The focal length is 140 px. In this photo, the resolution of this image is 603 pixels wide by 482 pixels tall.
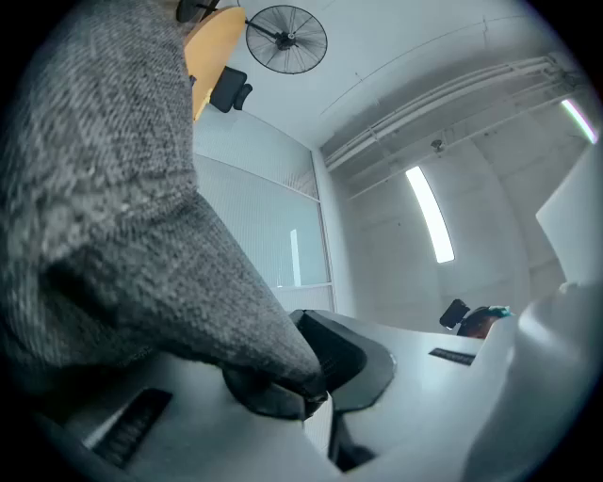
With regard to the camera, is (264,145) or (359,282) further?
(359,282)

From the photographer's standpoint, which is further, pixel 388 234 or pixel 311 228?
pixel 388 234

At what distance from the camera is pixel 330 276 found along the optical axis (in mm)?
1696

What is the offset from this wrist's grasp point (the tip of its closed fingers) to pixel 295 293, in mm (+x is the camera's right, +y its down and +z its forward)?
(-76, 451, 1182)

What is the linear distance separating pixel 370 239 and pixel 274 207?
75.81 inches

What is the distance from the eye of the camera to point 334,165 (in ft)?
7.571

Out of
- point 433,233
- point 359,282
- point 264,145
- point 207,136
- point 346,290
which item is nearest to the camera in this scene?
point 207,136

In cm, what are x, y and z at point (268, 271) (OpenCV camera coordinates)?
(-29.6, 27.2, 118.5)

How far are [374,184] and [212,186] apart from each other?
2.187 metres

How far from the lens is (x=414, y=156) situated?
75.81 inches

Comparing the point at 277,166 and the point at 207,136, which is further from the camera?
the point at 277,166

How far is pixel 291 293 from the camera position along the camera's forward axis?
1.266 m

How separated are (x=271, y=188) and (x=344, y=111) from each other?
74.37 inches

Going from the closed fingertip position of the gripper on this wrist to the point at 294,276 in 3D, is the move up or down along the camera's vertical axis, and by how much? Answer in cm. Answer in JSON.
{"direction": "down", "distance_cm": 30.2}

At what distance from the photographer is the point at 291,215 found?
1552 millimetres

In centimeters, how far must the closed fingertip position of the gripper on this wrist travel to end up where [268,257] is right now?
116.5

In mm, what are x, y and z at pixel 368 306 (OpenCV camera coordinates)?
(1123, 1131, 2159)

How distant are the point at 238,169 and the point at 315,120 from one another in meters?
1.649

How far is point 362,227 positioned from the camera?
2.642 metres

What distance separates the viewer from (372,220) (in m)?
2.510

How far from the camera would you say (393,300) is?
2.058m

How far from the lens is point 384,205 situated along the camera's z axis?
7.747ft

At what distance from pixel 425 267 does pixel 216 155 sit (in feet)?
10.013

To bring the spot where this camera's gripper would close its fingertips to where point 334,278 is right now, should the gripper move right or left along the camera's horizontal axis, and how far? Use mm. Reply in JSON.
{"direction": "right", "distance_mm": 383}

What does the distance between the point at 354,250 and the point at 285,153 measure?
5.989 feet

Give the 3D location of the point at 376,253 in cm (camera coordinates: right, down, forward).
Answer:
(133.7, 25.0, 240.3)

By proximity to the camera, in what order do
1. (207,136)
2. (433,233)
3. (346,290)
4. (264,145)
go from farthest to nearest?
(346,290) → (264,145) → (433,233) → (207,136)
